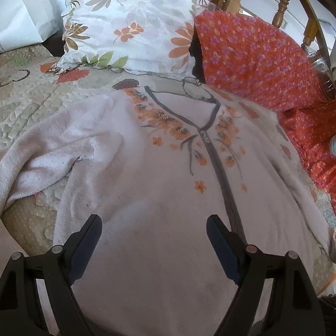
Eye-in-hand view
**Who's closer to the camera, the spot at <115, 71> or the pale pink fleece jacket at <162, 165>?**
the pale pink fleece jacket at <162, 165>

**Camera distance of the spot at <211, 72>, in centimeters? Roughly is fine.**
approx. 51 cm

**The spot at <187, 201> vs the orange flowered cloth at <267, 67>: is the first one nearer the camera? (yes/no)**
yes

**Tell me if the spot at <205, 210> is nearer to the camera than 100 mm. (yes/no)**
no

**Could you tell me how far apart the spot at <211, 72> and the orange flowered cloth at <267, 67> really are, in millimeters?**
approx. 253 mm

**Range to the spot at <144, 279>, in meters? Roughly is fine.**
approx. 0.12 m

